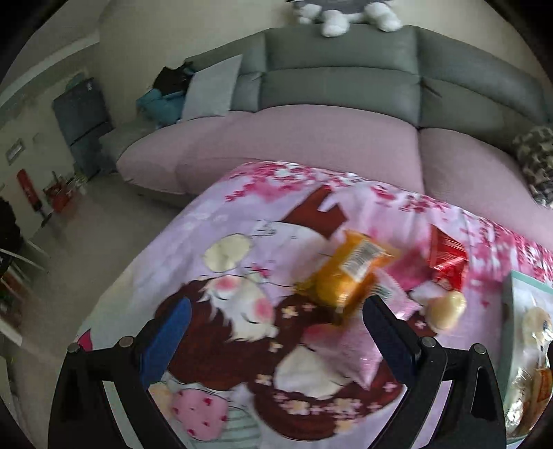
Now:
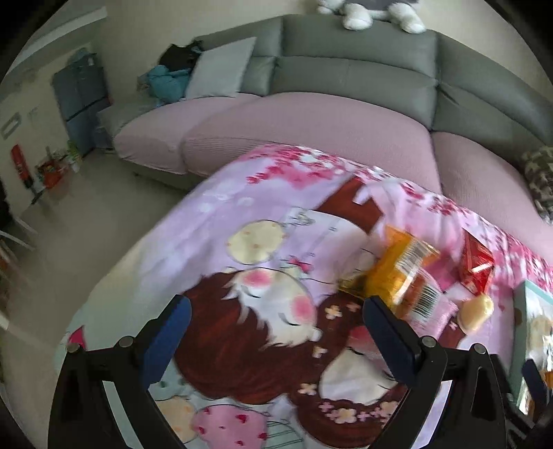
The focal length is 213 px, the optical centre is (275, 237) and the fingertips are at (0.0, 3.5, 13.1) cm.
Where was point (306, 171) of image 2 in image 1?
[278, 186]
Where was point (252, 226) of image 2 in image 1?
[224, 240]
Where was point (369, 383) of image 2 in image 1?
[322, 379]
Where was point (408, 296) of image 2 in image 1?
[356, 295]
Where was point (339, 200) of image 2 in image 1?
[304, 209]
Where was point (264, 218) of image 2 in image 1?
[235, 232]
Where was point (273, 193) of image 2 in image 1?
[245, 208]
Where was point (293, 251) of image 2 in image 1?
[256, 259]
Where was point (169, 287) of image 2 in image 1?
[158, 294]
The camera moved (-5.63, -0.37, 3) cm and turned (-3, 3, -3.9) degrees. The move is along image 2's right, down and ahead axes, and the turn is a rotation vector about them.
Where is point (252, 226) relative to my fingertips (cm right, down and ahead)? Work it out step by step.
Match in image 1: (224, 240)
Lens distortion: small
Corrected for the turn = (224, 240) rotated by (3, -3, 3.9) degrees = (212, 225)
Shift in x = 212 − 252 = -40 px
Pixels from centre = 212 − 275 = -63 px
Depth = (focal length × move right − pixels from centre × move ahead) / shift = (213 × (-5.63) − (-63) × 3) / (-40) = (-1199.19 − (-189)) / (-40) = -1010.19 / (-40) = 25.3 cm
Right of the camera = (x − centre x) × depth / focal length = (252 − 275) × 25.3 / 213 = -2.7 cm
Down from the camera = (y − centre y) × depth / focal length = (226 − 237) × 25.3 / 213 = -1.3 cm
Offset = (right, down, depth) − fingertips = (-2.7, -1.3, 25.3) − (0.0, 3.5, 13.1) = (-2.7, -4.8, 12.2) cm
Is that point where the fingertips would close? no
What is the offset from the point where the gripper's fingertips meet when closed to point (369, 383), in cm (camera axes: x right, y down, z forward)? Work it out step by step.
Match in image 1: (322, 379)
Lens distortion: too large to triangulate
Depth ≈ 14.0 cm
Right of the camera ≈ 8.3 cm
Down from the camera ≈ 12.8 cm
Offset = (right, down, depth) − fingertips = (8.3, 12.8, 14.0) − (0.0, 3.5, 13.1) = (8.3, 9.3, 0.9) cm
Is that point where the fingertips would close? no
